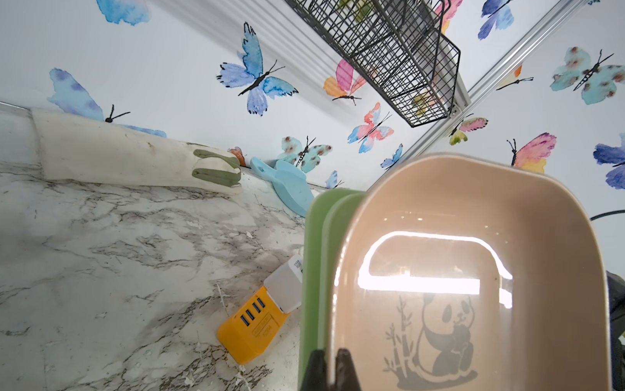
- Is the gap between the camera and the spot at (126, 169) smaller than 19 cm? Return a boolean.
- False
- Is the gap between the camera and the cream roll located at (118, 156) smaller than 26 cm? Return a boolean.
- False
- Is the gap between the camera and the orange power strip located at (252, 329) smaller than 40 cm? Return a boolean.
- True
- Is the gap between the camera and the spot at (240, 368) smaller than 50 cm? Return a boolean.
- True
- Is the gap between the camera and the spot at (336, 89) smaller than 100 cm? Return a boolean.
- True
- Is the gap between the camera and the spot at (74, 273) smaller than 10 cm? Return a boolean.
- False
